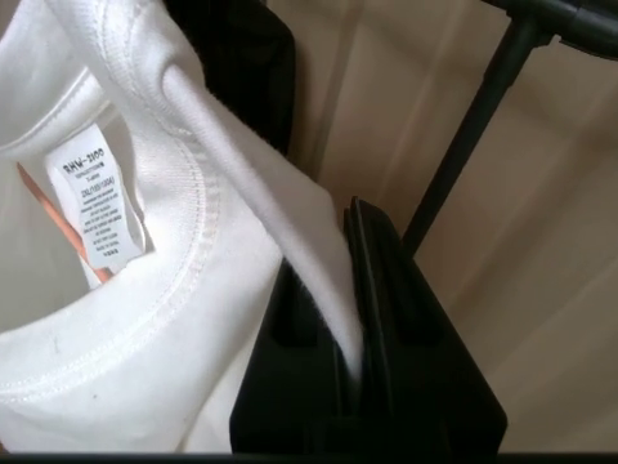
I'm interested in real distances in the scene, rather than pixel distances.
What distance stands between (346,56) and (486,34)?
0.669 feet

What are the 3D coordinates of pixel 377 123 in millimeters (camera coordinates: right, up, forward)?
(110, 176, 667)

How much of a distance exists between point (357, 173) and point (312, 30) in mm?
245

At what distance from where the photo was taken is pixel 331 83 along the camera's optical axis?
670 millimetres

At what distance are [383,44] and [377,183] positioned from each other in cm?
22.7

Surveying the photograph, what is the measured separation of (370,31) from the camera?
1.955 ft

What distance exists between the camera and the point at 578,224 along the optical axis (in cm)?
56.9

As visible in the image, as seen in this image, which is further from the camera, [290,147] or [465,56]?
[290,147]

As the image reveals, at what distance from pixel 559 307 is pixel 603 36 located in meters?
0.50

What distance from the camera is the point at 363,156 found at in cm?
71.4

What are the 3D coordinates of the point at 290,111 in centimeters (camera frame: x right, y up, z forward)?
(-3.1, 19.7, 67.4)

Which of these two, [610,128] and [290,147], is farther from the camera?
[290,147]

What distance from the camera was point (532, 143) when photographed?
0.55 meters

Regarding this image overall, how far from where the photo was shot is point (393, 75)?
613 mm

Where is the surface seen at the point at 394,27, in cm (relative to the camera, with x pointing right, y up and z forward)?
(12.0, 28.7, 57.7)

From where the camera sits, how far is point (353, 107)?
67.6cm

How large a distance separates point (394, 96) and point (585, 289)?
1.331ft

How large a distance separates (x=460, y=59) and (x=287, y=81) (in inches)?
9.92

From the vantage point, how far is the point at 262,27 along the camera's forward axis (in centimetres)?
57.9

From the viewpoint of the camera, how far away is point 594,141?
1.670 feet

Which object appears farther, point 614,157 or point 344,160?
point 344,160
